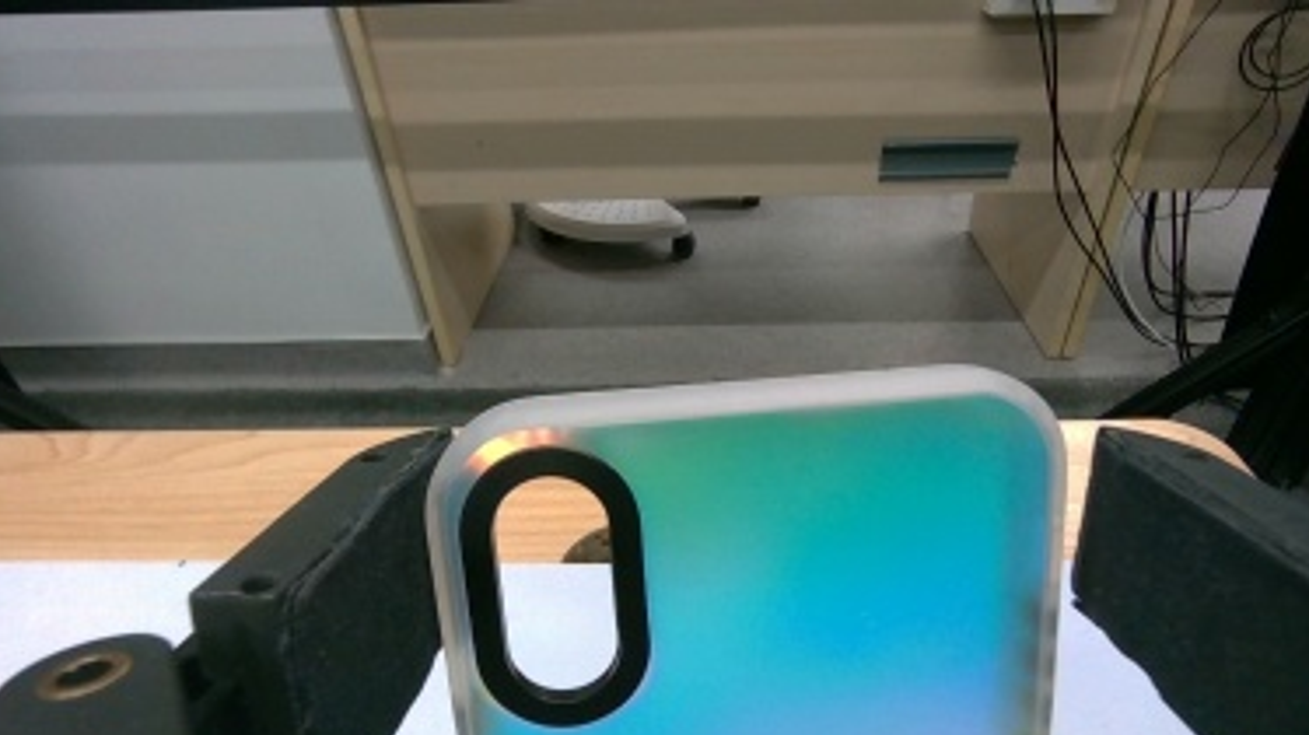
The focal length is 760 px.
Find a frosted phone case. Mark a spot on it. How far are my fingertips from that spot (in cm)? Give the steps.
Where the fingertips would meet: at (764, 463), depth: about 11.2 cm
Frosted phone case: at (817, 701), depth: about 8.6 cm
Ahead = object depth - fingertip depth = 8.6 - 11.2 = -2.6 cm
Right of the fingertips: about 0.4 cm
Down from the fingertips: about 2.6 cm
Straight-line distance = sqrt(ahead^2 + right^2 + down^2) = sqrt((-2.6)^2 + 0.4^2 + 2.6^2) = 3.7 cm
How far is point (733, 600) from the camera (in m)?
0.083
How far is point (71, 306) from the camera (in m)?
1.396
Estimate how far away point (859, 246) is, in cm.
185.0
